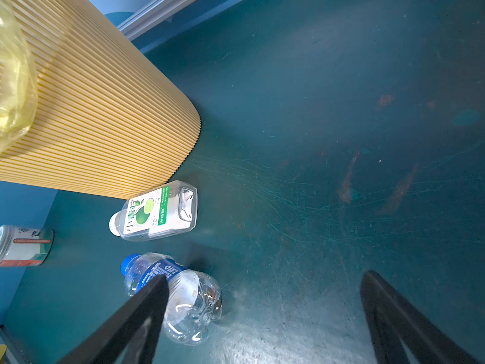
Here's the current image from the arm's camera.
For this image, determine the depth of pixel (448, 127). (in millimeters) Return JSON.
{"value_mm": 172}
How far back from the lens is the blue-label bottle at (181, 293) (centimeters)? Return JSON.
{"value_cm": 22.7}
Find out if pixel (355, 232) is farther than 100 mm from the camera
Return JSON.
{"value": true}
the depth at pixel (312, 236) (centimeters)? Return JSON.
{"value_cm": 21.6}
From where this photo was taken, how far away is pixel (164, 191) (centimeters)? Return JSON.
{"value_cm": 30.8}
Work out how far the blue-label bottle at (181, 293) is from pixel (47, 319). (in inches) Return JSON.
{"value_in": 17.3}
